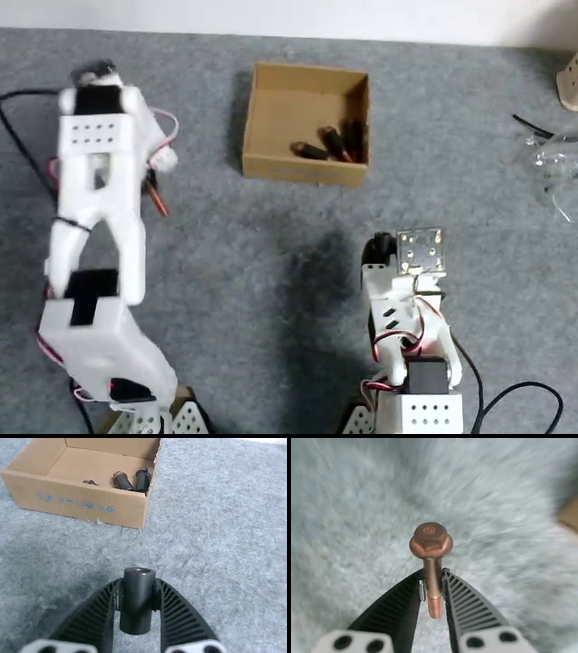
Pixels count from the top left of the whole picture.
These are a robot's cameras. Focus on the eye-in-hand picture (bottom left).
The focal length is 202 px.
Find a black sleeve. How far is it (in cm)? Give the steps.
Location: (136, 606)
Endpoints: (118, 598), (152, 603)
Size in the image = √((152 − 118)² + (603 − 598)²) = 34 px
Actual size ≈ 2.1 cm
Distance = focal length × actual size ÷ size in the image = 202 × 2.1 ÷ 34 = 12.5 cm
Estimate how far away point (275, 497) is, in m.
0.285
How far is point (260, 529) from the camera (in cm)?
24.8
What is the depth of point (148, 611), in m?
0.119
